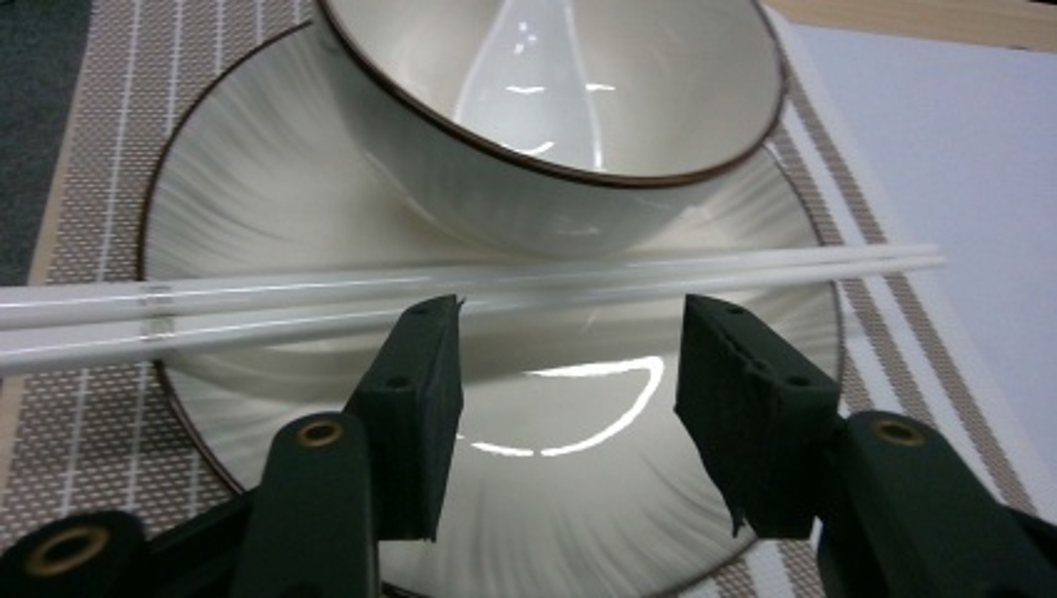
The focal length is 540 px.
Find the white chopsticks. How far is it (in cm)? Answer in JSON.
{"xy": [375, 292], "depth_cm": 11.1}
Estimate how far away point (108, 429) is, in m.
0.127
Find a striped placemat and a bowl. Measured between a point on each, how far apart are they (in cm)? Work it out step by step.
Striped placemat: at (76, 150), depth ~ 15.8 cm
Bowl: at (694, 115), depth ~ 15.1 cm
Gap across the image ~ 18.0 cm
Depth gap = 15.8 - 15.1 = 0.7 cm
Total distance = sqrt(gap across the image**2 + depth gap**2) = sqrt(18.0**2 + 0.7**2) = 18.0 cm
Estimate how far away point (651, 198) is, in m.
0.106
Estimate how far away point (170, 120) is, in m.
0.170
